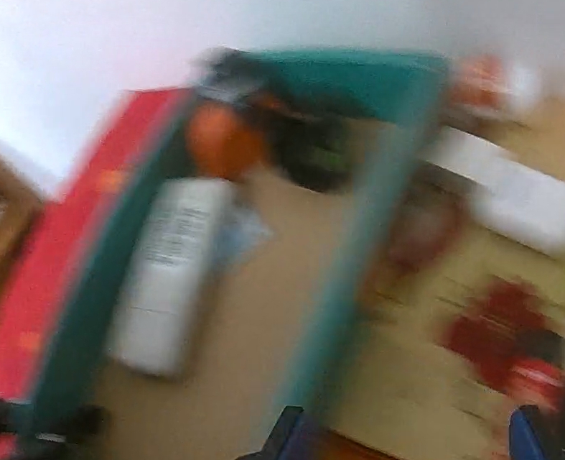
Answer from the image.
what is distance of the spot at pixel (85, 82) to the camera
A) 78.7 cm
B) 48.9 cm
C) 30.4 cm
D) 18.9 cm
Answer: B) 48.9 cm
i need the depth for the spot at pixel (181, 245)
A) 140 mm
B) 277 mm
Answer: B) 277 mm
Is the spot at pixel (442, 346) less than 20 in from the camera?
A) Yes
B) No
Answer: A) Yes
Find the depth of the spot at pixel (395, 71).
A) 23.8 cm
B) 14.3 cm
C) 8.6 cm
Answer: A) 23.8 cm
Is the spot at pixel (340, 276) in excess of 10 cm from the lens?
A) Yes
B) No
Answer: A) Yes
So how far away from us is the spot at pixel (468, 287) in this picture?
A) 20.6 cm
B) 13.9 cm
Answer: A) 20.6 cm
